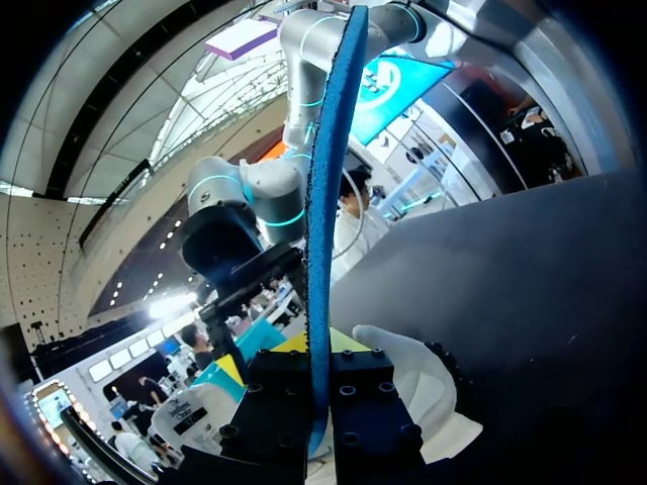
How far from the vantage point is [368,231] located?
1.276 metres

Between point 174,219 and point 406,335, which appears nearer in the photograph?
point 406,335

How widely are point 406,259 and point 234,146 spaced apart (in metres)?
6.092

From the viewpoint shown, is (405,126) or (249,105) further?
(249,105)

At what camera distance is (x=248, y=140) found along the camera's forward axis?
5220 millimetres

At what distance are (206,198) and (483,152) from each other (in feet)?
6.397

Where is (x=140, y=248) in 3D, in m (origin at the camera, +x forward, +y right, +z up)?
(4.834, -5.583, -0.014)

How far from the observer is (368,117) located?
45.89 inches

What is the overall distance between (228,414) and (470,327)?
0.814 feet

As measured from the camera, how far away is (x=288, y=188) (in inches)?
13.37

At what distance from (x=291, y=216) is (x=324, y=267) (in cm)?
33.2

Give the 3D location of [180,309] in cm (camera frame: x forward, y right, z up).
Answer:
(552.1, -447.2, -197.1)

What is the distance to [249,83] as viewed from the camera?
14.072 ft

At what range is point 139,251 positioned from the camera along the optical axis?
4.810 metres

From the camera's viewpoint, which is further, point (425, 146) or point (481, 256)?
point (425, 146)

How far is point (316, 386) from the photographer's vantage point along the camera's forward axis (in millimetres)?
68

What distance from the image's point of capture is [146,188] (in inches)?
178.97
